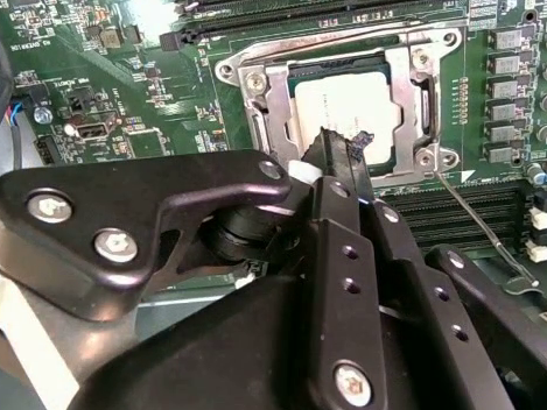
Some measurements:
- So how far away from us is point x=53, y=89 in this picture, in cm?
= 20.7
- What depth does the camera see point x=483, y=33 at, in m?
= 0.180
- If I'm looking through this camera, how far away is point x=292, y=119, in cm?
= 19.9
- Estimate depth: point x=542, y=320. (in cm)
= 20.7
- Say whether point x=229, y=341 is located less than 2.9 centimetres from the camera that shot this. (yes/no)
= no
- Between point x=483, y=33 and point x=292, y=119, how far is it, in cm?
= 8.6
